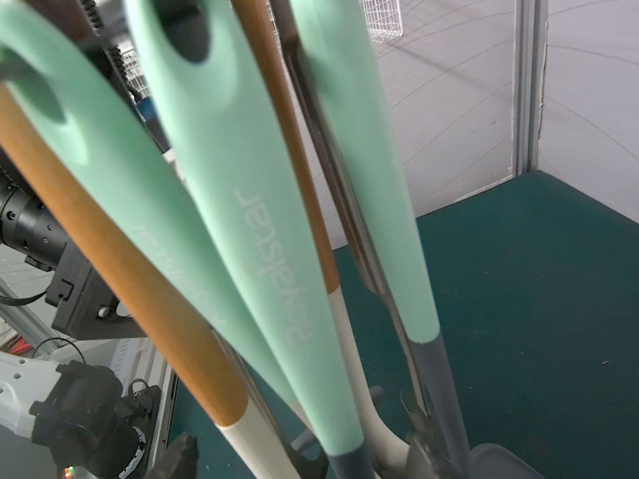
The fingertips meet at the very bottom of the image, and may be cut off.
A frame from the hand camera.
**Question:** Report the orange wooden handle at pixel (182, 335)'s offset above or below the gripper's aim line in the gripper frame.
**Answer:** 2.1 cm up.

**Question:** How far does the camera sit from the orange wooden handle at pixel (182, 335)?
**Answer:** 10.5 cm.

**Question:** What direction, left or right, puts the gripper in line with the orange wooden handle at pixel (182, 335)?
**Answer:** Left.

